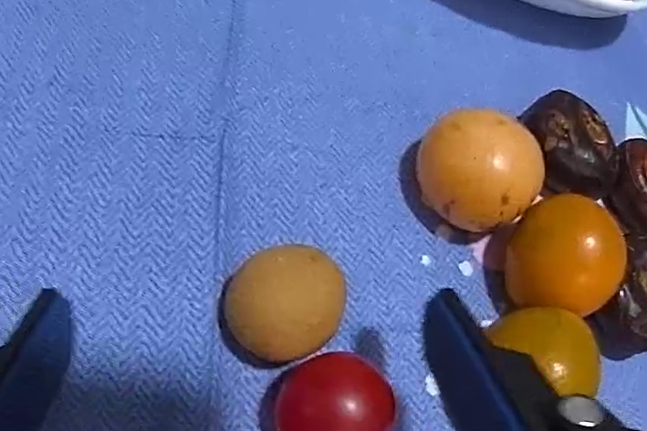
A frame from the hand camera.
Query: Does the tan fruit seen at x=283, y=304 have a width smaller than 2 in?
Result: Yes
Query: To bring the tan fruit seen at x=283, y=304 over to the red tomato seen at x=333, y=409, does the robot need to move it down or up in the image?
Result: down
